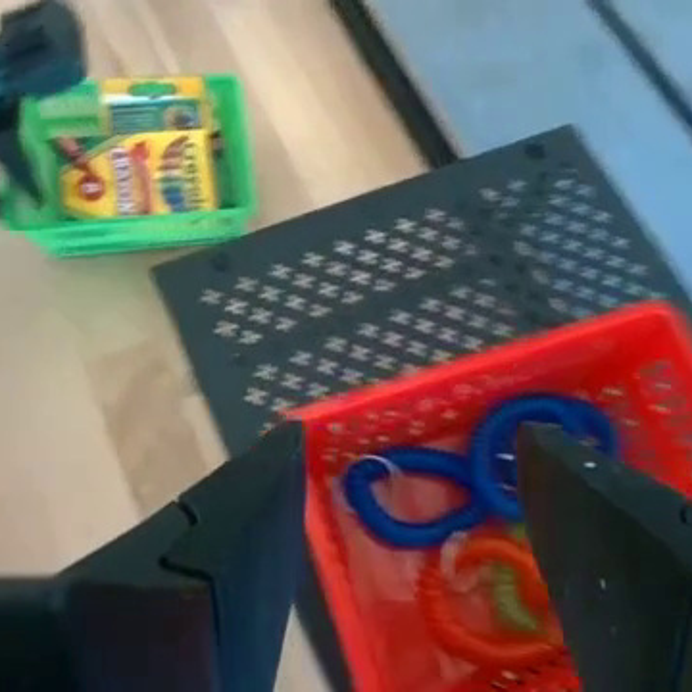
Need the left-right offset of the red plastic tray at 671,385 wrt the fingertips. No need to be exact. Don't use digits. -> Right by one hundred seven millimetres.
How far forward, along the gripper's axis, is the red plastic tray at 671,385 from the tips of the jaws? No need to be exact. Don't use digits. -> One hundred nineteen millimetres.
